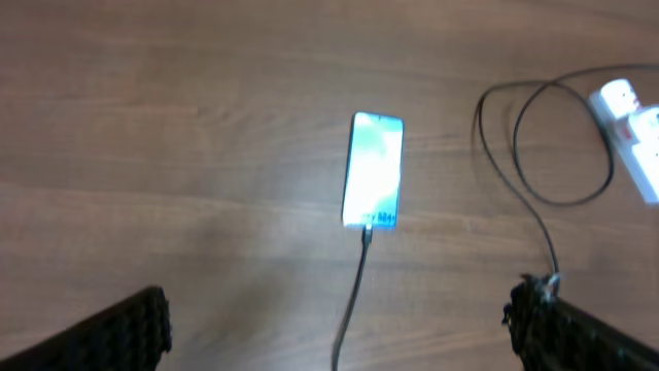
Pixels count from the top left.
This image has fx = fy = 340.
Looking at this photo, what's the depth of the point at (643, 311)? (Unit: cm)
around 51.1 centimeters
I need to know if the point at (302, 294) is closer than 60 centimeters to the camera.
yes
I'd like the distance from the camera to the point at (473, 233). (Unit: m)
around 0.484 meters
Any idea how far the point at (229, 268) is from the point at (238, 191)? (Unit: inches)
around 3.9 inches
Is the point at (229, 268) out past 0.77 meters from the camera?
no
